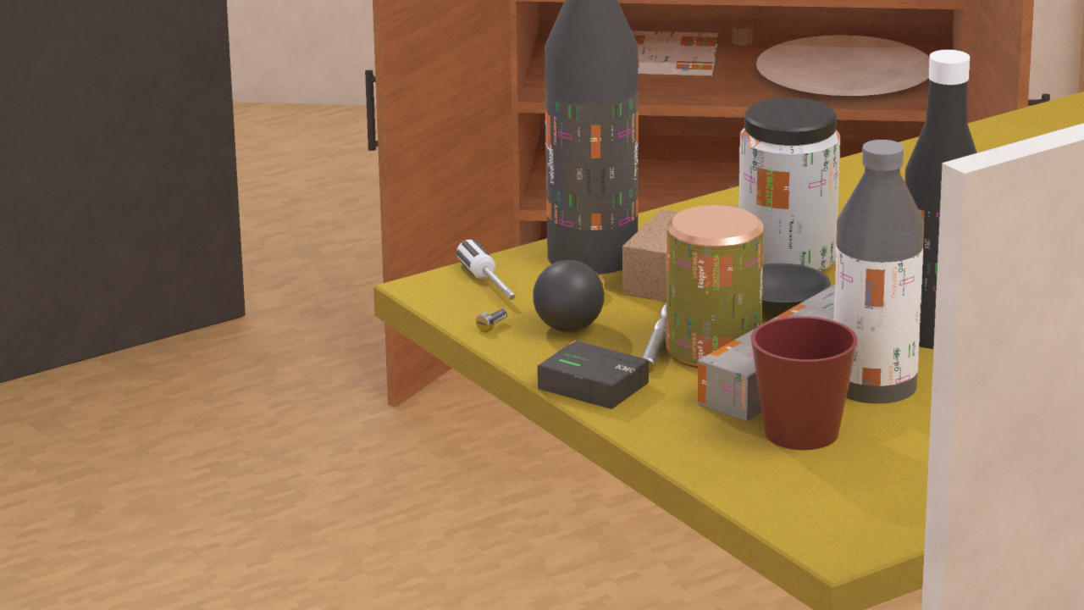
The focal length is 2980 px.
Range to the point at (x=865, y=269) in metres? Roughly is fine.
2.2
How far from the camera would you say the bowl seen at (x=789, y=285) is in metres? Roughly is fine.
2.4
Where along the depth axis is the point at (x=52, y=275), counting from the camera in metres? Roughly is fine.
4.3
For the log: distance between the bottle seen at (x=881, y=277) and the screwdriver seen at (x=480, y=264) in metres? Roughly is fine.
0.4
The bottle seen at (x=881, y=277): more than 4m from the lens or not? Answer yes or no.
No
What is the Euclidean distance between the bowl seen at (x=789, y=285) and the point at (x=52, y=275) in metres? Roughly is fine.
2.0
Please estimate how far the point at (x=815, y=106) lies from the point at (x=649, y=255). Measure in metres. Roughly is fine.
0.2
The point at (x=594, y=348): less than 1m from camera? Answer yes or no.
No
